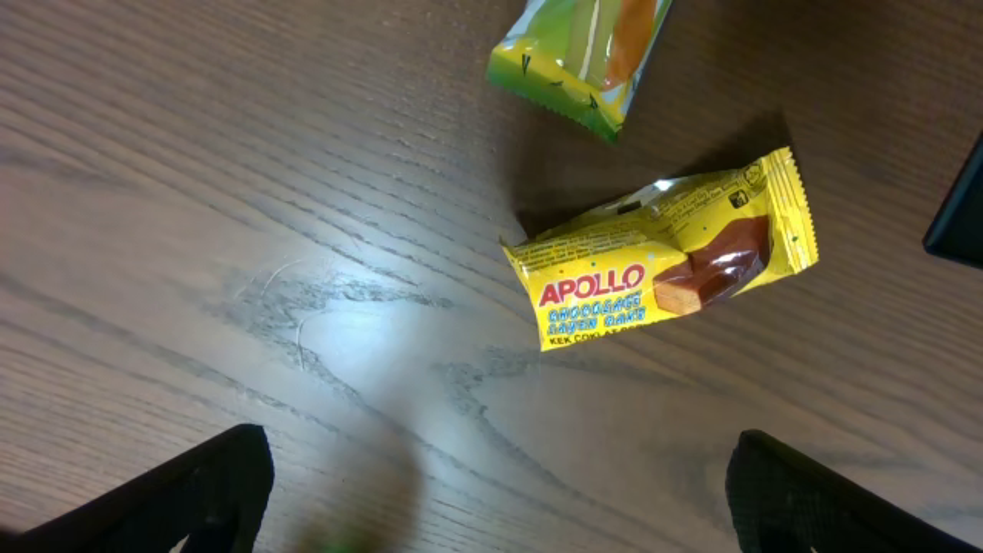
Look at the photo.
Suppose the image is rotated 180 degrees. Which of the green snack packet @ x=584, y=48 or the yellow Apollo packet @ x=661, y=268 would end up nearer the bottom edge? the green snack packet
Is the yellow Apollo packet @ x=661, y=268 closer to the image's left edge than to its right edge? no
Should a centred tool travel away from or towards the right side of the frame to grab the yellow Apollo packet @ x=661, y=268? towards
